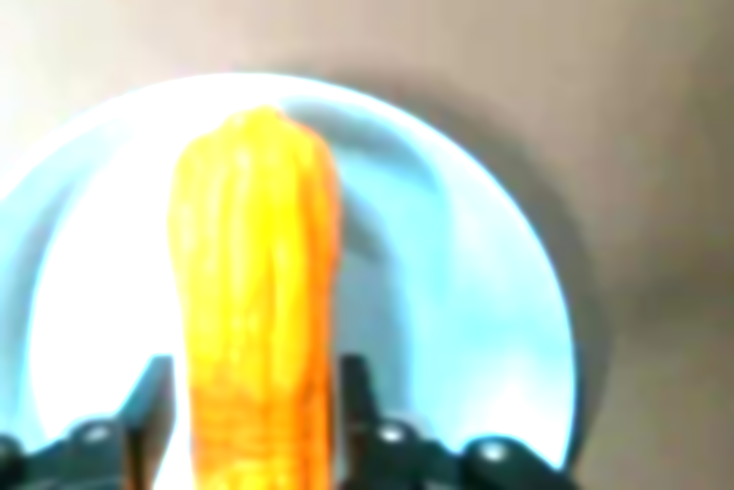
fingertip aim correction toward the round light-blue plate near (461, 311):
right by 6 centimeters, up by 1 centimeter
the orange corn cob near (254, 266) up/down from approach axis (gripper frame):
up by 4 centimeters
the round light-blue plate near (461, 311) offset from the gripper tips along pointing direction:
2 centimeters
